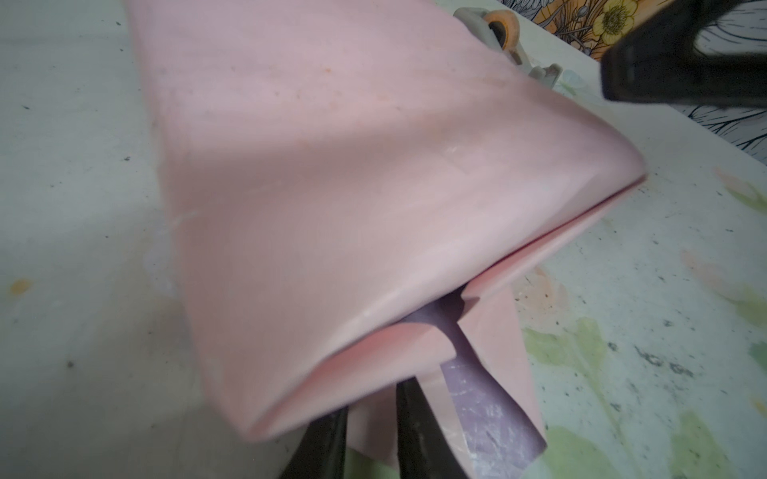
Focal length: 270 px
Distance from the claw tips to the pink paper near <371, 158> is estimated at 7.2 cm.
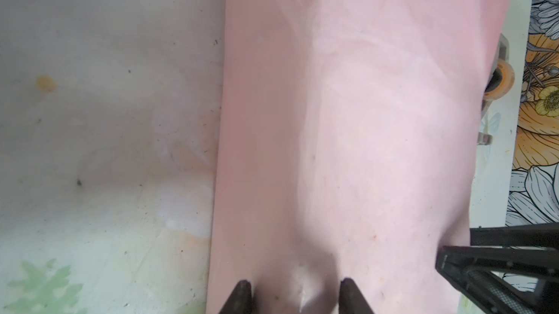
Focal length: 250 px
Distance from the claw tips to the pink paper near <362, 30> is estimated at 9.2 cm.
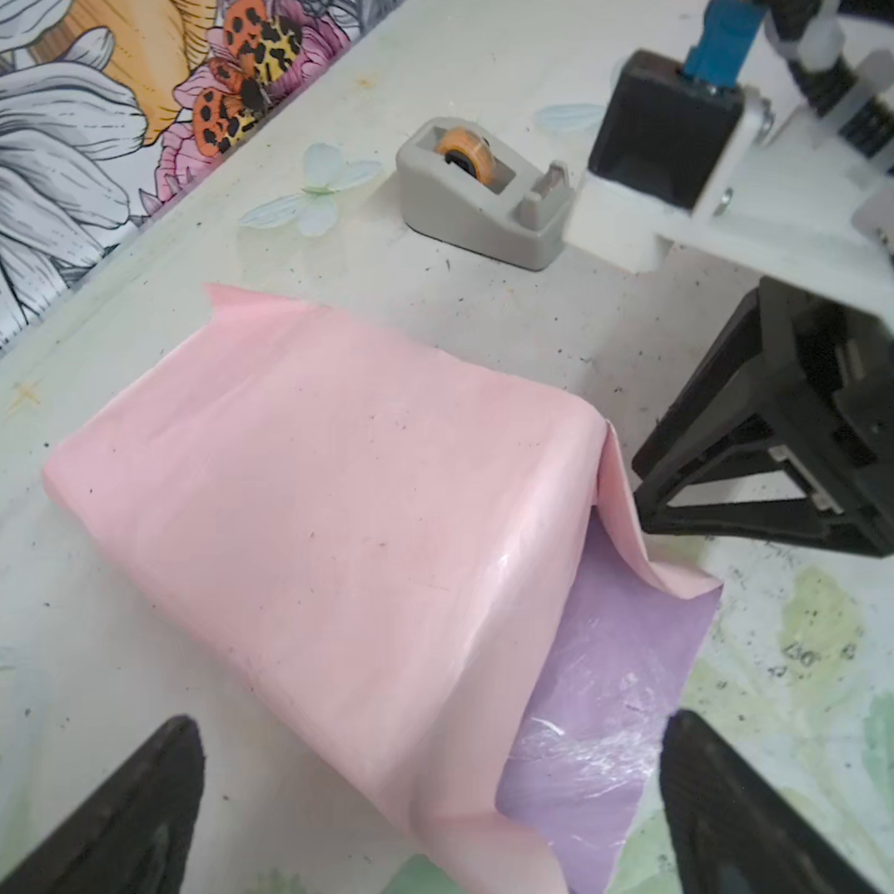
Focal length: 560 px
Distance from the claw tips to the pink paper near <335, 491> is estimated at 12.8 cm.
